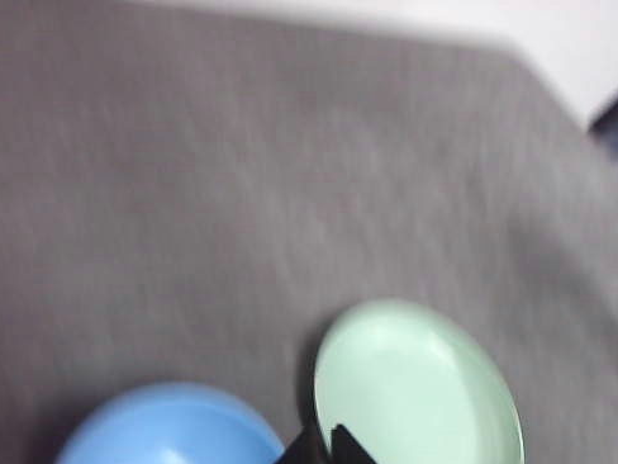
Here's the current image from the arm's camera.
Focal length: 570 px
From which side should air be blown at the green plate located at (x=402, y=377) to move it toward the photo's middle, left or right?
right
Of the left or right border of the picture, which does the blue bowl located at (x=169, y=457) sit nearer to?
left
To slide the green plate located at (x=402, y=377) toward the centre of the photo, which side of it should you push on, right or left?
right
